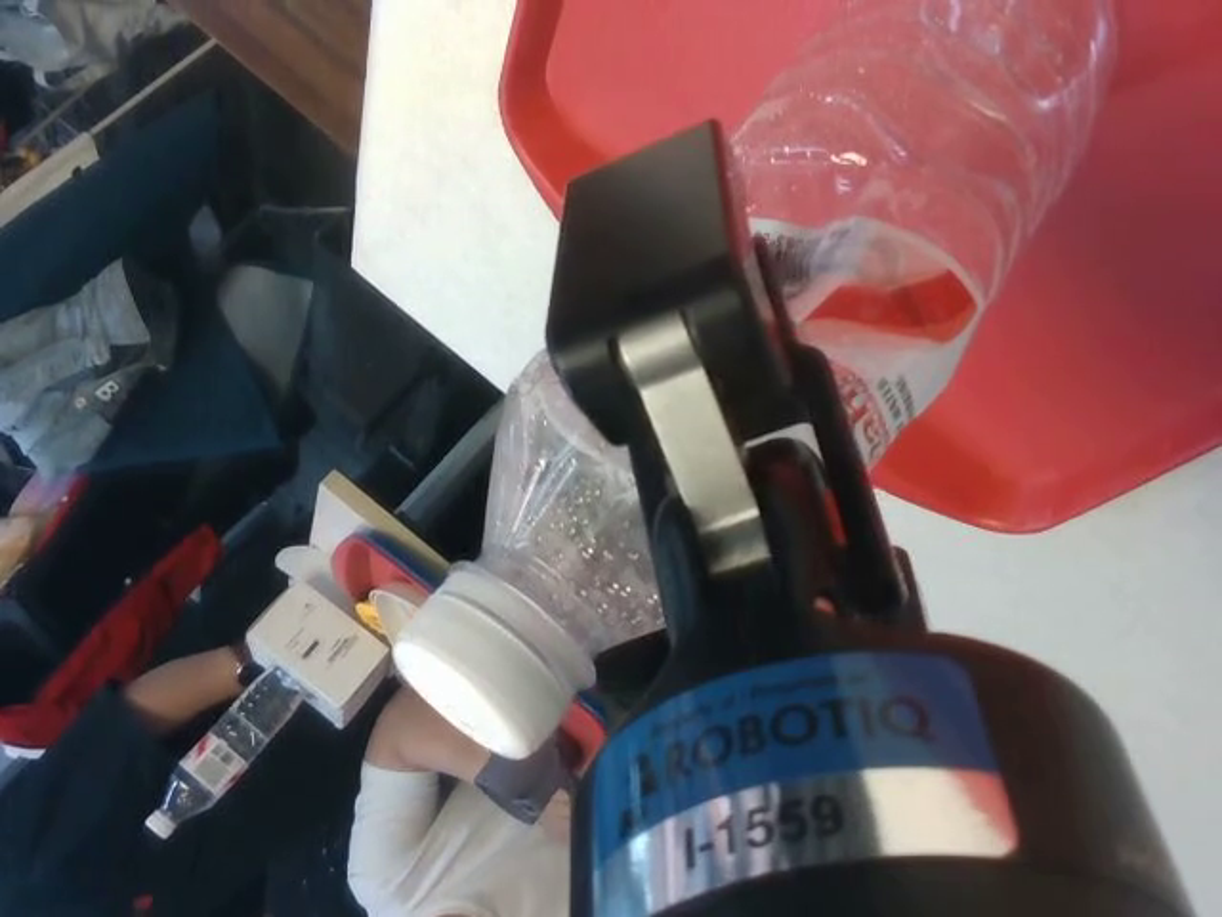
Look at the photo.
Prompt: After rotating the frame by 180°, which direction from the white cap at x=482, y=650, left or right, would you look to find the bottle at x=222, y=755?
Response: right

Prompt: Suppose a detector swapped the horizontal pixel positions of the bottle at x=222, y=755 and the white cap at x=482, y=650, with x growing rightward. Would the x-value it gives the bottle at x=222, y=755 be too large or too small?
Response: too large

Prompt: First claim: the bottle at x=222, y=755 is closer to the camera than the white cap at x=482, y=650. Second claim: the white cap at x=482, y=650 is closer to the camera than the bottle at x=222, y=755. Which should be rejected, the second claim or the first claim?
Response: the first claim

